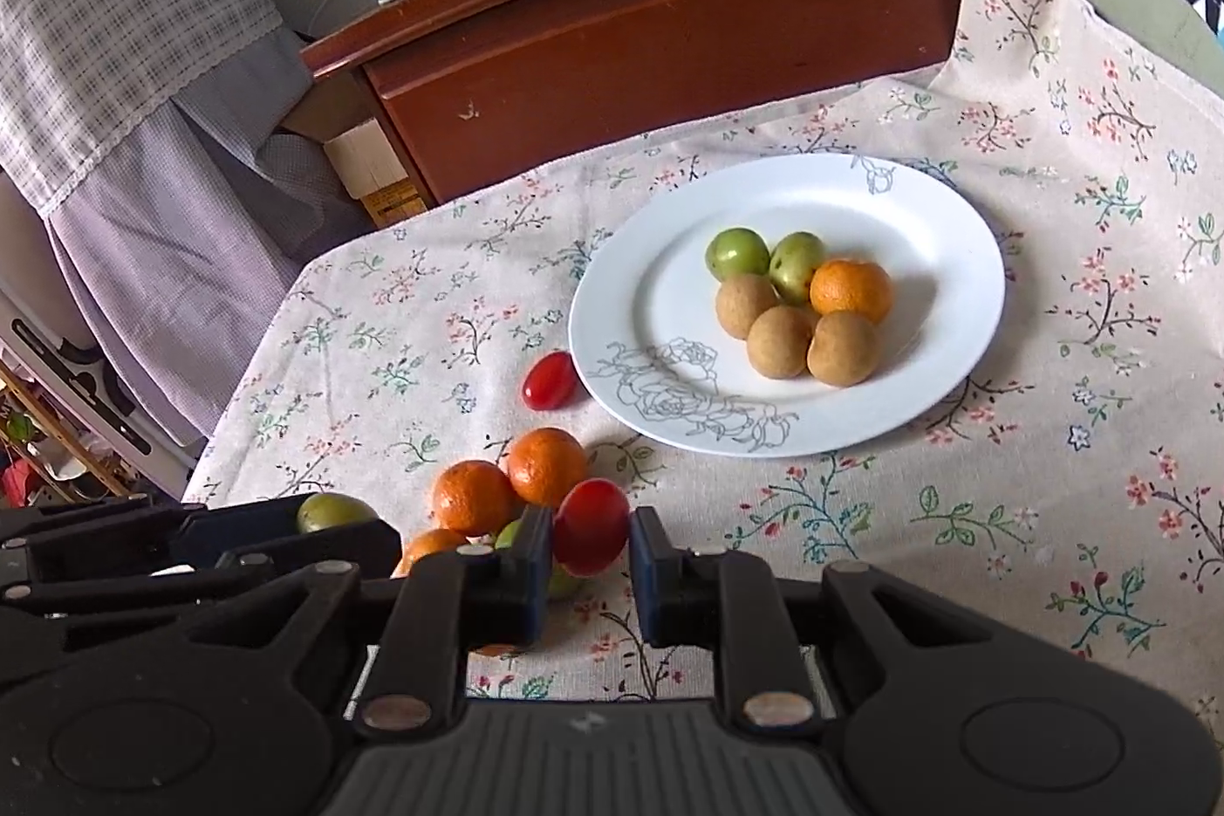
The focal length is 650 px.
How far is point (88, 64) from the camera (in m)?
0.439
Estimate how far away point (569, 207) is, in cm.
42.0
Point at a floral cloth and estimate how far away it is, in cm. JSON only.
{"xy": [1097, 492], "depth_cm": 17.1}
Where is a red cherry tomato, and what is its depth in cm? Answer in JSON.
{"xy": [592, 520], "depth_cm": 13.8}
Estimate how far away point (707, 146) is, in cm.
40.4
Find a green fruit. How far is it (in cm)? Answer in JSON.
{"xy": [737, 252], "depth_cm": 28.5}
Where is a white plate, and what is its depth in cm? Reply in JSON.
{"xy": [650, 351], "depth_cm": 29.5}
